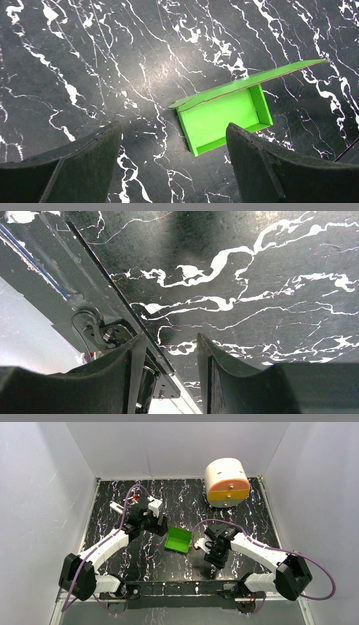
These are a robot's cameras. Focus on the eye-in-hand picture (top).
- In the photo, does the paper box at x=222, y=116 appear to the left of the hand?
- No.
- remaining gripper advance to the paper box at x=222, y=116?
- It's 3.2 in.
